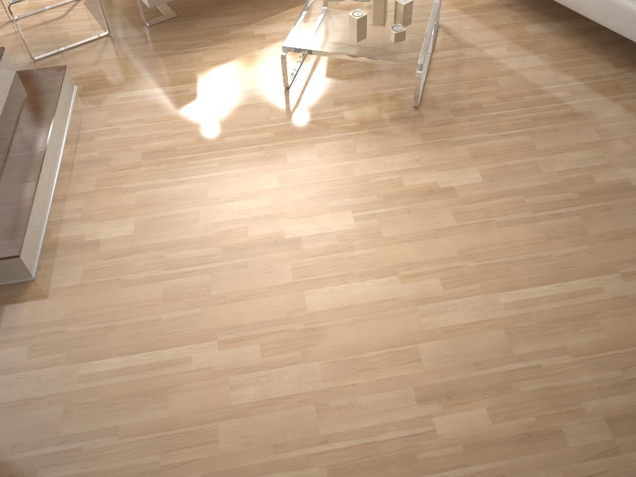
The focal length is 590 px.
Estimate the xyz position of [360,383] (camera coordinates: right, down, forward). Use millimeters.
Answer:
(140, 469, 2040)

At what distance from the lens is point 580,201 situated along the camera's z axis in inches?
96.7

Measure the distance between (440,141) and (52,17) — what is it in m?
2.54

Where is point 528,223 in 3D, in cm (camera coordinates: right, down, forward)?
(85, -6, 240)

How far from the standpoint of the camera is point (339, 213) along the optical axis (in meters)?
2.47

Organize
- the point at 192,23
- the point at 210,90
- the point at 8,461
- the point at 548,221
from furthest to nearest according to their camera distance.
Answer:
the point at 192,23 > the point at 210,90 > the point at 548,221 > the point at 8,461

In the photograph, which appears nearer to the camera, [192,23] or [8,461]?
[8,461]

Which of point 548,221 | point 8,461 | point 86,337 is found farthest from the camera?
point 548,221

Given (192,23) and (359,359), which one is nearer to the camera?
(359,359)

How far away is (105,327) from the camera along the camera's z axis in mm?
2199

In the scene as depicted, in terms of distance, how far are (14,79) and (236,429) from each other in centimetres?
209

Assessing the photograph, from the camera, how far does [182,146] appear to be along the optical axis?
2.75 m

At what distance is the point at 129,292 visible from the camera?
228 cm

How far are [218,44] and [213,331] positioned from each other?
1.80 meters

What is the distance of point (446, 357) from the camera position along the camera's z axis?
6.82 ft

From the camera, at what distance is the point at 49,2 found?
361cm

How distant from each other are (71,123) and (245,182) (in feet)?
3.29

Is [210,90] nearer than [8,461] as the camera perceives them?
No

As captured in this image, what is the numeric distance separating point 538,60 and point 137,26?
2.33 m

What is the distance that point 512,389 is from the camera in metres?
2.01

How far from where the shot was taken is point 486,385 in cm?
202

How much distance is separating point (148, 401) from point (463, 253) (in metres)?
1.25

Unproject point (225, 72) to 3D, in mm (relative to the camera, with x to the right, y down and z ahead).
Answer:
(-504, -891, 3084)
